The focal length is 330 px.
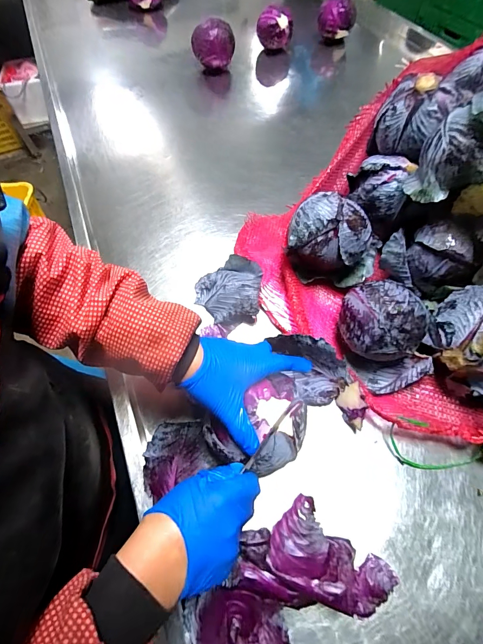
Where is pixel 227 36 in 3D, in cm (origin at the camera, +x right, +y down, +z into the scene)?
(-4.0, -79.5, 84.5)

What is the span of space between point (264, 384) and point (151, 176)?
0.587 meters

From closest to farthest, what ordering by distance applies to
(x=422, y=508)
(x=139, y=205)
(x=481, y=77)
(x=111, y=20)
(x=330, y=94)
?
(x=422, y=508) → (x=481, y=77) → (x=139, y=205) → (x=330, y=94) → (x=111, y=20)

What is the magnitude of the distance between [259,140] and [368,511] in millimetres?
788

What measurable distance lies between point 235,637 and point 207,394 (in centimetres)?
24.8

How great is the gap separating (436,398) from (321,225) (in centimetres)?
29.3

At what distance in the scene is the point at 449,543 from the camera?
0.402 m

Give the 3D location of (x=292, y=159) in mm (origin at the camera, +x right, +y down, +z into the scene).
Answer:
(117, -378, 731)

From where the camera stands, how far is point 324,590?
34.7 centimetres

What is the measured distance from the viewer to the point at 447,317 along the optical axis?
17.54 inches

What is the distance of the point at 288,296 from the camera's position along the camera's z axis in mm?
539

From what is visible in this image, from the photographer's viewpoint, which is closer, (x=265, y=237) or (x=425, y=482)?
(x=425, y=482)

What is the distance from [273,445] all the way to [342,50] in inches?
46.93

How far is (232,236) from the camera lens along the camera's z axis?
62.5cm

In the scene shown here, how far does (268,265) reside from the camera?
1.915 feet

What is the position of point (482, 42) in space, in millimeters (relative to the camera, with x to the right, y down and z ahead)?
(383, -447, 502)

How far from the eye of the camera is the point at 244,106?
2.823ft

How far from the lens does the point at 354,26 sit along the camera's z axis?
0.955 meters

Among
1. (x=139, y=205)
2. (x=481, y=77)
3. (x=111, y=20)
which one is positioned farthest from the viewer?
(x=111, y=20)

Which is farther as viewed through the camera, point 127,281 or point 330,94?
point 330,94

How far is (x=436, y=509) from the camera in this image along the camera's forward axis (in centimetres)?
41.7

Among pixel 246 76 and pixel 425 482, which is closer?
pixel 425 482

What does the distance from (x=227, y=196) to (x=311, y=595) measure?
0.651 metres
